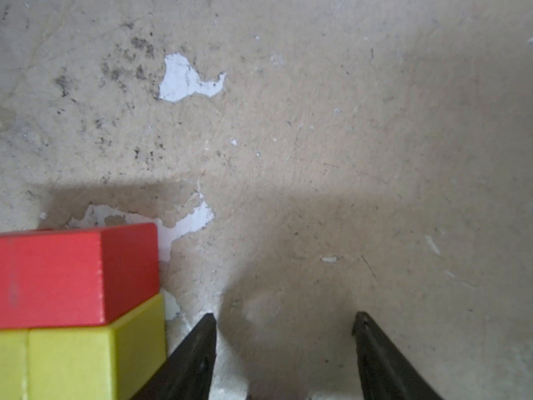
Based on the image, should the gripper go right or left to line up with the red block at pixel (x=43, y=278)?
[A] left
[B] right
A
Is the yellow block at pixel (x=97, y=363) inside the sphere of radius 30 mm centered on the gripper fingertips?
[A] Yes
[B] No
B
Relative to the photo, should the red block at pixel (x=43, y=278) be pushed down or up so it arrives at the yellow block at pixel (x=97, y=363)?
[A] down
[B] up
A
